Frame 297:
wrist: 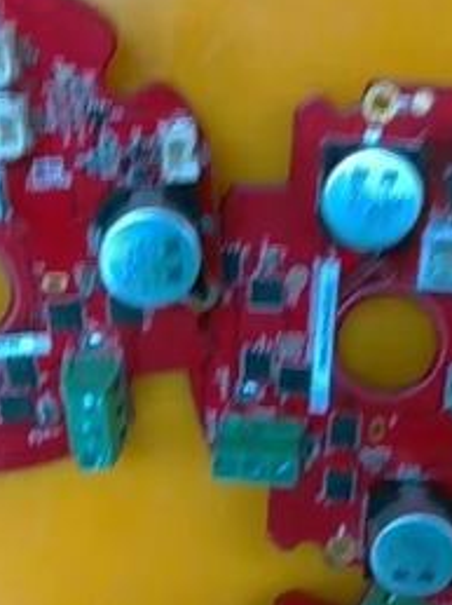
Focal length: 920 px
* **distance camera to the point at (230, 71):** 16.4 centimeters
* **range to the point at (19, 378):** 16.8 centimeters
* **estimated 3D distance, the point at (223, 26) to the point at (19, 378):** 7.2 centimeters
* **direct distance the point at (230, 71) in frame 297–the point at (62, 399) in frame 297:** 6.6 centimeters
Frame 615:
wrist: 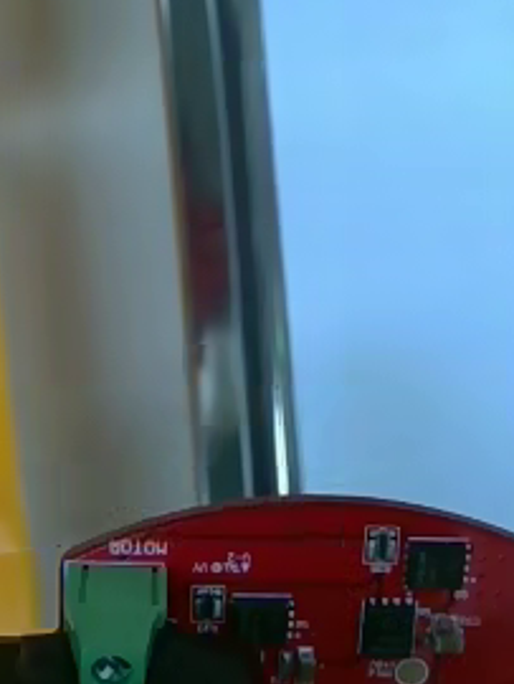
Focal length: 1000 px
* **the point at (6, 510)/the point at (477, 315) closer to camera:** the point at (6, 510)
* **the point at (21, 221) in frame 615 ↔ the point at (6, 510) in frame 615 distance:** 8.0 centimeters
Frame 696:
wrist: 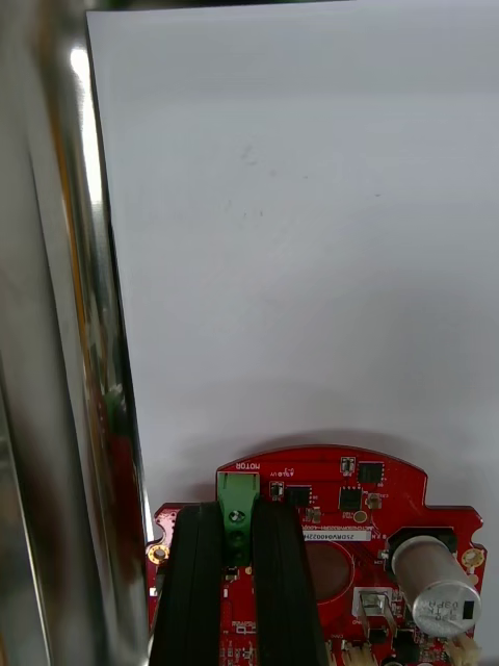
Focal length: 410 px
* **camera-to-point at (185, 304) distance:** 11.0 centimeters
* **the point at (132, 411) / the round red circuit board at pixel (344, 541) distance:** 6.9 centimeters
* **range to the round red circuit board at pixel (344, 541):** 11.2 centimeters
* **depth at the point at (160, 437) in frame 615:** 27.2 centimeters
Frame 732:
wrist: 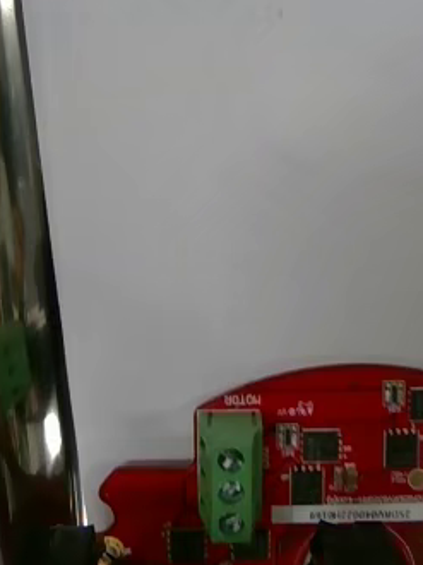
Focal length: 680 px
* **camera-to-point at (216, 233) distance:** 10.8 centimeters
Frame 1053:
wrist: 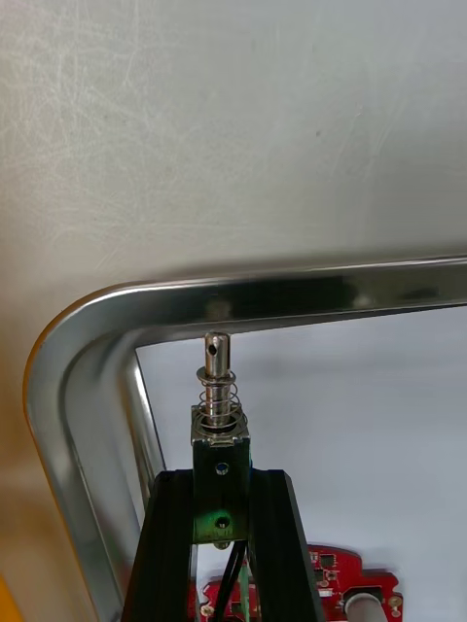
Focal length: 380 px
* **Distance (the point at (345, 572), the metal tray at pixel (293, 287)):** 14.9 centimeters
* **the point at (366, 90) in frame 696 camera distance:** 10.1 centimeters
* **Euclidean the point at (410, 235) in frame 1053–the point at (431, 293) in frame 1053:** 3.3 centimeters
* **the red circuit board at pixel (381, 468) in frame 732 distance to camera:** 11.7 centimeters
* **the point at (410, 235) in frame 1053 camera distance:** 11.7 centimeters
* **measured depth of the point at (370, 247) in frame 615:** 26.8 centimeters
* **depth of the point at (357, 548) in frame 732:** 9.7 centimeters
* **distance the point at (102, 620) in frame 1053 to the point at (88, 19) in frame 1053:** 19.3 centimeters
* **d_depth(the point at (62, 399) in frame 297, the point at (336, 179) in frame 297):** 2.3 centimeters
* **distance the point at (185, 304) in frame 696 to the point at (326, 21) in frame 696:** 7.8 centimeters
